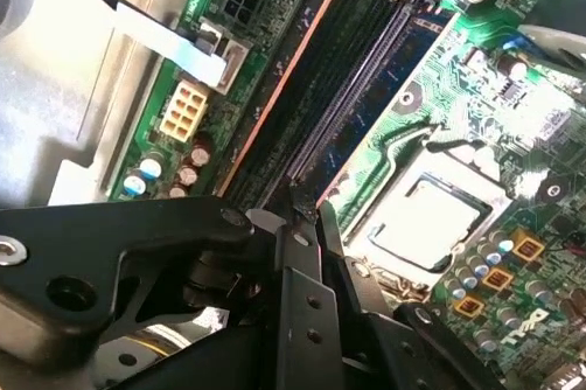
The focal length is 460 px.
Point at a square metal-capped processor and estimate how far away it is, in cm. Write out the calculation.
Position in the image: (440, 207)
Opposite edges: (380, 266), (474, 169)
Span in the image = √((474 − 380)² + (266 − 169)²) = 135 px
Physical span ≈ 5.5 cm
Distance = focal length × physical span / span in the image = 460 × 5.5 / 135 = 18.7 cm
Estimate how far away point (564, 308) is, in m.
0.220
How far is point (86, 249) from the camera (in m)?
0.079
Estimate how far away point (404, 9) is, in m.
0.142
